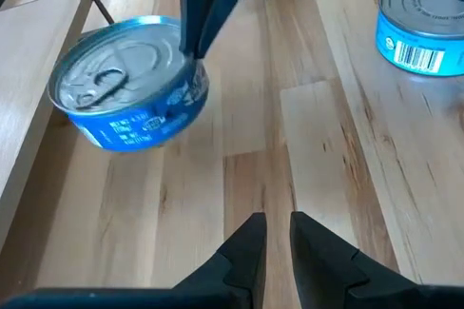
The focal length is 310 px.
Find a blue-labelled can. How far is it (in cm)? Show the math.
Position in the image: (129, 86)
Endpoints: (71, 119), (185, 56)
Size in pixels = sqrt((185 - 71)^2 + (119 - 56)^2) = 130 px
Physical size: about 6.6 cm
Depth = focal length * physical size / size in pixels = 310 * 6.6 / 130 = 15.7 cm
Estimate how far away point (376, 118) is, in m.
0.195
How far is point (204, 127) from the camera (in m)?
0.224
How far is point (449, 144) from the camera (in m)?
0.175
